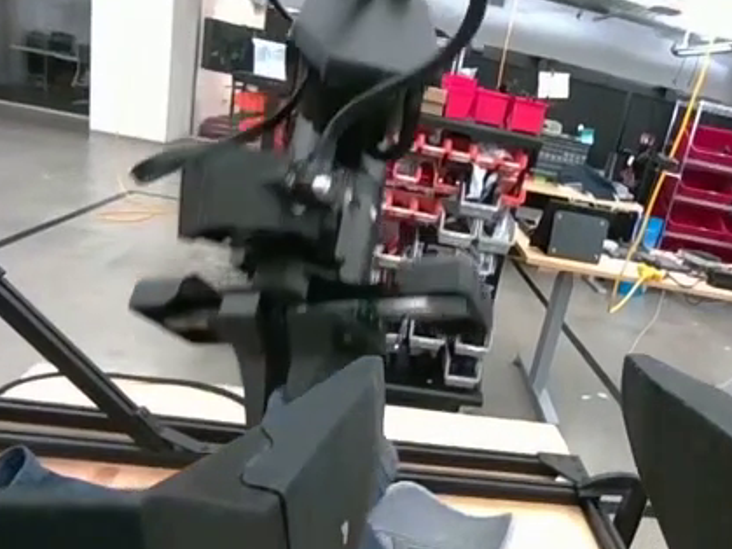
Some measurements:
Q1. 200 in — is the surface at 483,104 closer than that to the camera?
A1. yes

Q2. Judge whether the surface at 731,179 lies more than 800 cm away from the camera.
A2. no

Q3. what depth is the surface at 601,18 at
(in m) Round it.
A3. 4.73 m from the camera.

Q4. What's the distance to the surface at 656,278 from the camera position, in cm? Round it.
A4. Close to 214 cm.

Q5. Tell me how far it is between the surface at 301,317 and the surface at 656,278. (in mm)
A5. 2224 mm or so.

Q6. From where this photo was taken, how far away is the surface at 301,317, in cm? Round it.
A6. That's 27 cm.

